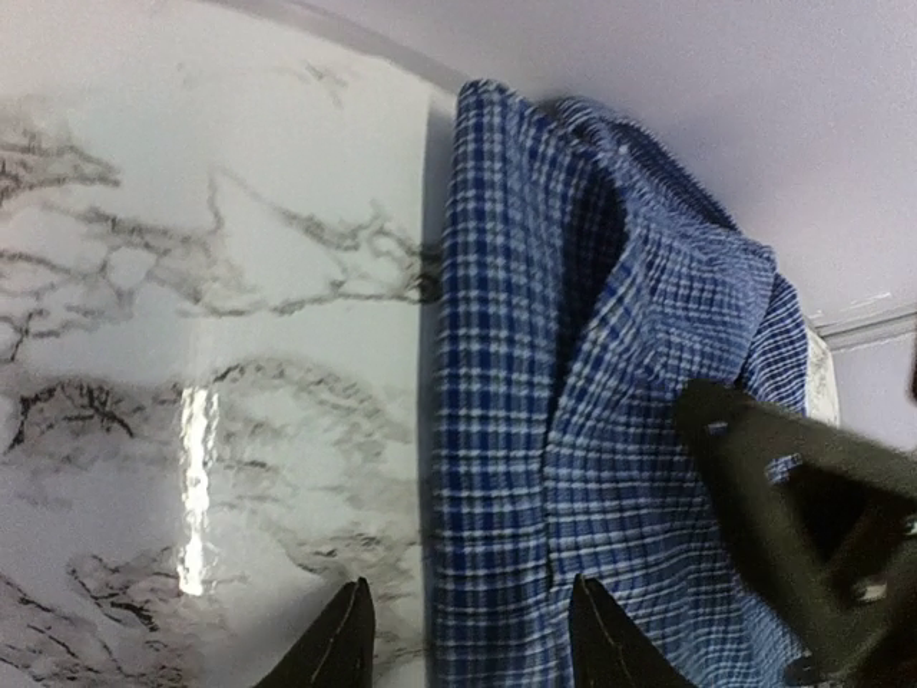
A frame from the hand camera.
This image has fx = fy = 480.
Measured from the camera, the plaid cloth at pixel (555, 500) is 4.8 inches away.
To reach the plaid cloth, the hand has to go right.
